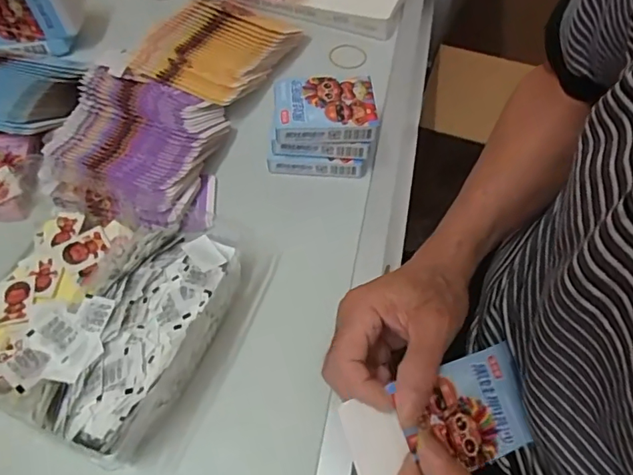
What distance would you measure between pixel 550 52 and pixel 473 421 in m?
0.295

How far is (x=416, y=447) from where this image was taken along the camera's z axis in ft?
1.015

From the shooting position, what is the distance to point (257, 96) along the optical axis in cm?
54.7

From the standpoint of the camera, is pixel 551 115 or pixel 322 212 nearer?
pixel 551 115

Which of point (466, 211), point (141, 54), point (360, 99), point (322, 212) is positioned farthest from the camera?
point (322, 212)

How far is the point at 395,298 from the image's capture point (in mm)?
334

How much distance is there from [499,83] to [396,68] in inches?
20.06

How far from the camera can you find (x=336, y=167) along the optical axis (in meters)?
0.484

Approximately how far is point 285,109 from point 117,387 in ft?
0.865

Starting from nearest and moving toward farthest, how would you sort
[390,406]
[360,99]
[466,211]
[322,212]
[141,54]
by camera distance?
[390,406], [466,211], [360,99], [141,54], [322,212]

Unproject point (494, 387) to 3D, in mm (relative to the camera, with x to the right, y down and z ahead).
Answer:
(120, 101, 340)

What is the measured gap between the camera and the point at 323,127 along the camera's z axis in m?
0.445

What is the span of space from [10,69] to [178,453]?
398 mm

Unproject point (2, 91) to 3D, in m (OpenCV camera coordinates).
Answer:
(-0.297, -0.139, 0.477)

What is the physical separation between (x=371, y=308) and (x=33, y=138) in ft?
1.178

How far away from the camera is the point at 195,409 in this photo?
0.377 meters

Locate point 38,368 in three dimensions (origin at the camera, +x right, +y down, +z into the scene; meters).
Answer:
(-0.185, 0.087, 0.336)

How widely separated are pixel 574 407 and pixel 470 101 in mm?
869

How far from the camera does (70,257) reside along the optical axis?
0.422 meters

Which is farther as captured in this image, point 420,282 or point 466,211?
point 466,211

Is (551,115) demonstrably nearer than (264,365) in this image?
Yes

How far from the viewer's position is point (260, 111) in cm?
60.1

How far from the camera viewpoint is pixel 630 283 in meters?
0.243
